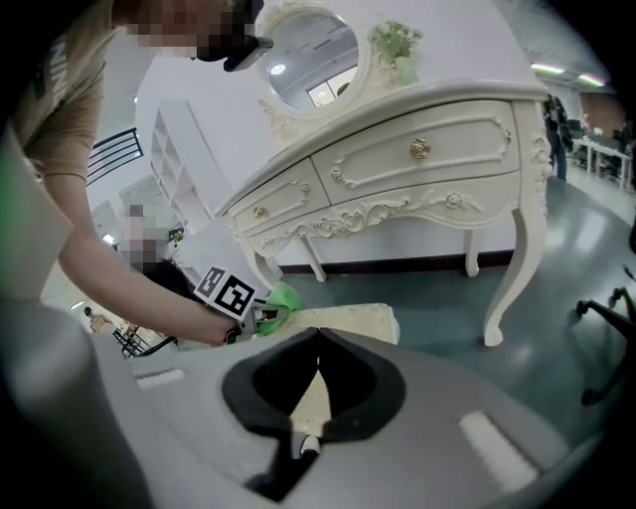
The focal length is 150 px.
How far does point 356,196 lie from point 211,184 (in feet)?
3.954

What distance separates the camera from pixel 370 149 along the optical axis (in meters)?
0.236

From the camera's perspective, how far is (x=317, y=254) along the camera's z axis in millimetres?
1124

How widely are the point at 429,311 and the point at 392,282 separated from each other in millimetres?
280

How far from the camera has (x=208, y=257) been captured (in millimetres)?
935

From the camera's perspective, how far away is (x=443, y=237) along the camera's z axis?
62.6 centimetres

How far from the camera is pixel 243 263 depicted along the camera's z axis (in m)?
1.171

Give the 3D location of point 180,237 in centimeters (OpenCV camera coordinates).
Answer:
(-156.6, -14.4, 133.1)

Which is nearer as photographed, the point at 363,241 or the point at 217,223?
the point at 363,241

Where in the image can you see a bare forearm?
(129, 287)

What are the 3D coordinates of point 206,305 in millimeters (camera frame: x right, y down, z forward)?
(-185, 93, 204)

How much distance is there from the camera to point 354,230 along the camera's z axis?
35.3 centimetres

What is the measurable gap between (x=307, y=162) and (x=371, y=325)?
1.197 feet

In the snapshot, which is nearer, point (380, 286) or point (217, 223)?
point (380, 286)

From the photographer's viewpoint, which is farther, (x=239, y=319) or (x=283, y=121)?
(x=283, y=121)

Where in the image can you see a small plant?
[397, 41]

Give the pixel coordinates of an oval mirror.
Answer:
(309, 45)

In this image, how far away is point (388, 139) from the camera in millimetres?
209

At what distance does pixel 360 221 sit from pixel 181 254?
111.0 cm

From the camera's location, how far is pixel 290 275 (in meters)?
1.409
